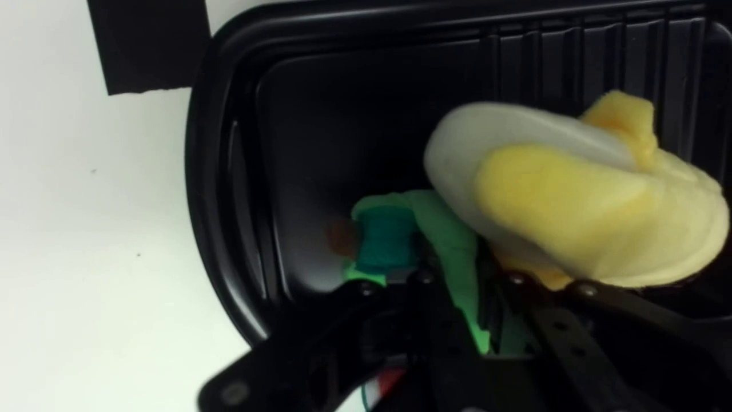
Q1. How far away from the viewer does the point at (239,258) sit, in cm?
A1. 18.1 centimetres

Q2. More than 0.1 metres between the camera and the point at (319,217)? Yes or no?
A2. Yes

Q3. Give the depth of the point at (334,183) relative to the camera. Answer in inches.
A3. 7.7 inches

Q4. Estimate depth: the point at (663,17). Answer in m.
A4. 0.171 metres

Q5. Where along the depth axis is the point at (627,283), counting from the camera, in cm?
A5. 13.2 centimetres

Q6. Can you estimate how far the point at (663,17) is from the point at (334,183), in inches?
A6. 6.0 inches

